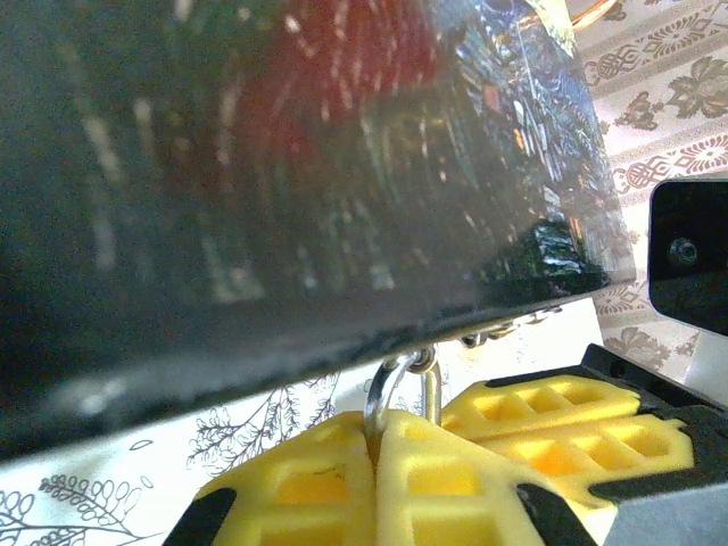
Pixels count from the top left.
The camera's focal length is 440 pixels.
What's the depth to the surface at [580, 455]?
roughly 0.093 meters
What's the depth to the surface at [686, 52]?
roughly 0.496 meters
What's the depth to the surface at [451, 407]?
roughly 0.115 meters
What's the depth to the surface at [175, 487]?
roughly 0.100 meters
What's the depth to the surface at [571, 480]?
roughly 0.086 meters
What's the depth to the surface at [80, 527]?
roughly 0.084 meters
